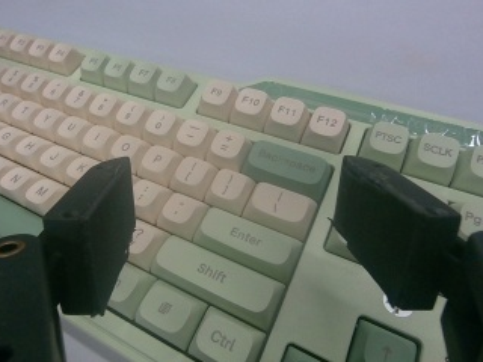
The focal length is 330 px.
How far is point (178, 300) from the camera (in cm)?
12.0
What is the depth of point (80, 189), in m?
0.080
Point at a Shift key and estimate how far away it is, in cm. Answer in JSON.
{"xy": [242, 291], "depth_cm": 11.8}
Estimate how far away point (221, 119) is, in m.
0.170
